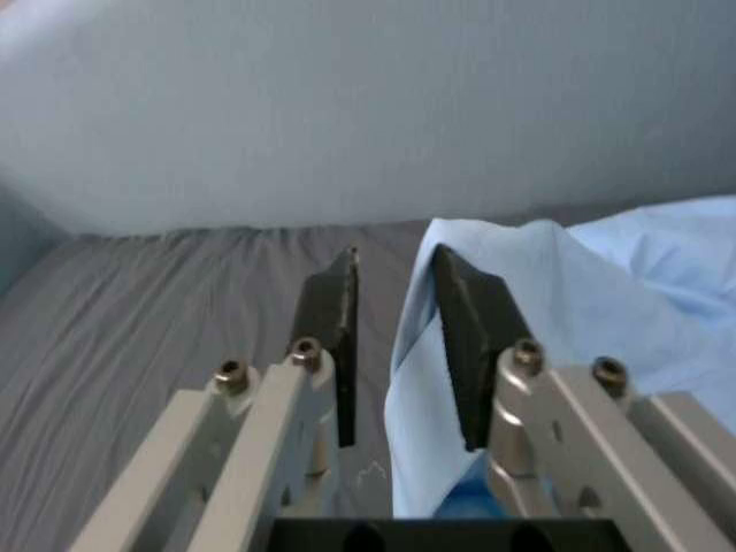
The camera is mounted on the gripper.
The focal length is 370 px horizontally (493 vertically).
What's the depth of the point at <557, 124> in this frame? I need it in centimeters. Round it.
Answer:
Depth: 42 cm.
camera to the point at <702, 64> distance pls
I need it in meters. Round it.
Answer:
I'd estimate 0.35 m.
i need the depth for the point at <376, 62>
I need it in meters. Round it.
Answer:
0.45 m, roughly.
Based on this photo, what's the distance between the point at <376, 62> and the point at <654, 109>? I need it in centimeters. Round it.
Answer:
My estimate is 30 cm.
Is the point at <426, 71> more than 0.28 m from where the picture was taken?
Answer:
yes
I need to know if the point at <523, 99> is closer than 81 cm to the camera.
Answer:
yes
